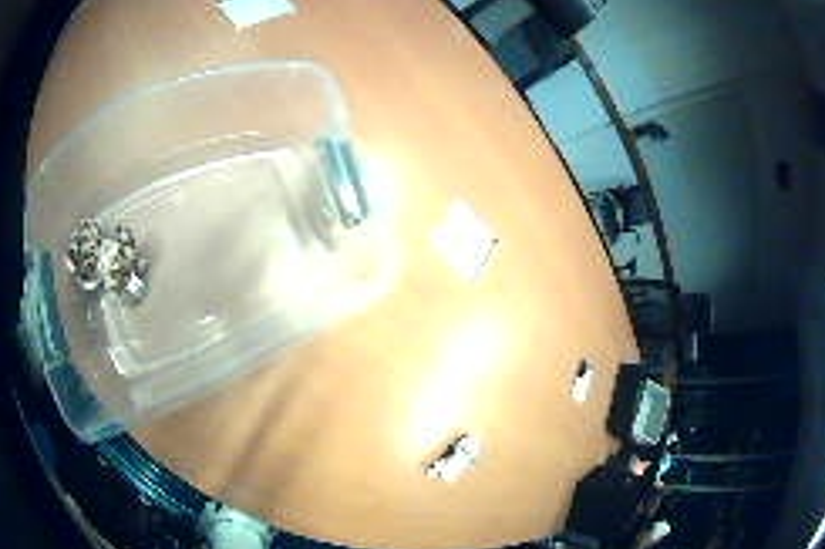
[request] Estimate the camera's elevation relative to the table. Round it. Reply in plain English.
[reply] It's 43 cm up.
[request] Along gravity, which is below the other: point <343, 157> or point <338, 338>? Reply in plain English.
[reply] It's point <338, 338>.
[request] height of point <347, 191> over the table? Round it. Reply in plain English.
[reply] It's 16 cm up.
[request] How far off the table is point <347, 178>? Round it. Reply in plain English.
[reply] Its height is 16 cm.
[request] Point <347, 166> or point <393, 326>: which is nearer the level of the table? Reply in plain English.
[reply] It's point <393, 326>.
